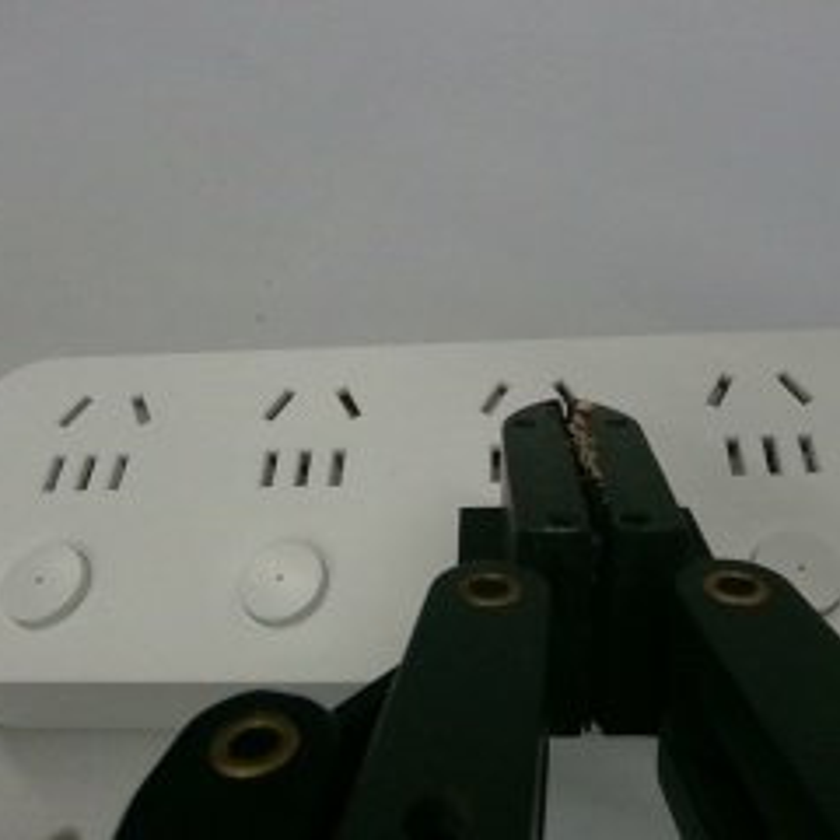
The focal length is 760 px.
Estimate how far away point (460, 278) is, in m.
0.203
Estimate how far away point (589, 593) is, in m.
0.078
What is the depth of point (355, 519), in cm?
13.2
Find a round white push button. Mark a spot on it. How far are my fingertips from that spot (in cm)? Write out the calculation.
Where the fingertips would meet: at (552, 464), depth ≈ 11.2 cm
Round white push button: at (285, 575), depth ≈ 12.5 cm
Ahead = object depth - fingertip depth = 12.5 - 11.2 = 1.3 cm
Right of the fingertips ≈ -4.3 cm
Down from the fingertips ≈ 1.9 cm
Straight-line distance = sqrt(ahead^2 + right^2 + down^2) = sqrt(1.3^2 + (-4.3)^2 + 1.9^2) = 4.9 cm
